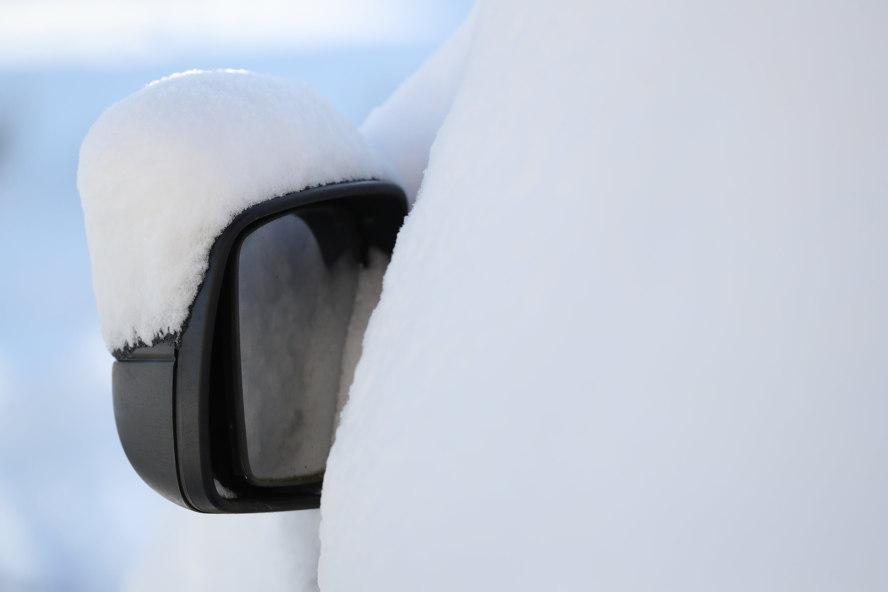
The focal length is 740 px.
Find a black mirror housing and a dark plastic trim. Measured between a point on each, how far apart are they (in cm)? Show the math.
Black mirror housing: at (238, 357), depth ≈ 42.9 cm
Dark plastic trim: at (216, 365), depth ≈ 42.3 cm
Gap across the image ≈ 1.2 cm
Depth gap = 42.9 - 42.3 = 0.6 cm
Straight-line distance = sqrt(gap across the image^2 + depth gap^2) = sqrt(1.2^2 + 0.6^2) = 1.3 cm
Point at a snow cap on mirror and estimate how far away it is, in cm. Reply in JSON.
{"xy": [197, 182], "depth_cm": 40.1}
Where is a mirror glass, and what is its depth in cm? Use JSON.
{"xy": [293, 339], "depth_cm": 48.7}
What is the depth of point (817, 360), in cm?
27.5
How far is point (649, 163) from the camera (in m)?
0.304
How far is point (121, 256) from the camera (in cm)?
41.9
